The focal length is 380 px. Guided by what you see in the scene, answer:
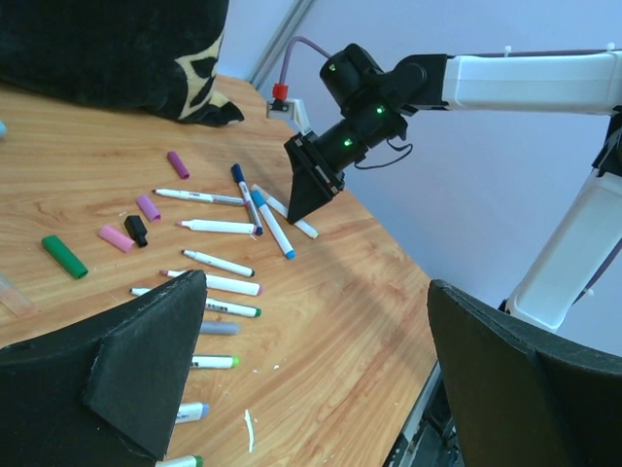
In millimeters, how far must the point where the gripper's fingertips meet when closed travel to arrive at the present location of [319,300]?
346

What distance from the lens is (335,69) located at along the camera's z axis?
49.8cm

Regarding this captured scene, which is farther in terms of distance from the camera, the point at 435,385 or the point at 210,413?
the point at 435,385

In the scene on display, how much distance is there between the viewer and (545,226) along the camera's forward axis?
0.71m

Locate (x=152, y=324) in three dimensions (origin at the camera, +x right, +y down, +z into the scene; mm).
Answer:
(-45, 24, 103)

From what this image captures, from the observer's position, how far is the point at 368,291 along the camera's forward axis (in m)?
0.58

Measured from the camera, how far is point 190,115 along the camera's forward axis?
57.1 centimetres

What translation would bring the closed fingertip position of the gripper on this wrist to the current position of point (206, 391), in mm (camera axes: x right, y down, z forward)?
(-90, 108, 159)

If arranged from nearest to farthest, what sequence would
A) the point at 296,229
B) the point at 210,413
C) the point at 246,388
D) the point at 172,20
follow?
the point at 210,413 → the point at 246,388 → the point at 172,20 → the point at 296,229

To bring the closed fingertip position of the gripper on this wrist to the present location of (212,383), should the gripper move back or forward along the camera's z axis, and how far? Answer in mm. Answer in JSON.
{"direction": "forward", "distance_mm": 168}

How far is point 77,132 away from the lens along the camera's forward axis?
16.62 inches

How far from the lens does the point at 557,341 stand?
0.09 meters

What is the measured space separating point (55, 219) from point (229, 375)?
206 mm

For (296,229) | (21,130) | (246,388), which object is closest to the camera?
(246,388)

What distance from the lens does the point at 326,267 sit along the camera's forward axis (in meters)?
0.55

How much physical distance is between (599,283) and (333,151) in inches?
21.58

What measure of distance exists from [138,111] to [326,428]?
1.550 ft

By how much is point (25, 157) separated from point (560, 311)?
58.1 cm

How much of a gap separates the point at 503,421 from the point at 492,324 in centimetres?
2.3

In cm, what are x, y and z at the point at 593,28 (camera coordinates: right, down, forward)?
(46.4, -34.9, 63.0)

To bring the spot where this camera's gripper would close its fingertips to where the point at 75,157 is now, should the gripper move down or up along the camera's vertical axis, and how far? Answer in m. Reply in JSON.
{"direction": "up", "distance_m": 0.103}

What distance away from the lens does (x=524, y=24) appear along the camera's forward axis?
0.68 m

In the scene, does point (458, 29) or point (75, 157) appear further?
point (458, 29)

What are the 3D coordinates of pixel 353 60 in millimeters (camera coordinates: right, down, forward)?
(47, -230, 494)

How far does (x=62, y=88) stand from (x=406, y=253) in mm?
628

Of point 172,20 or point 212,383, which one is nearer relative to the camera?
point 212,383

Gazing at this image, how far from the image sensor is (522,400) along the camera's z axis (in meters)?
0.08
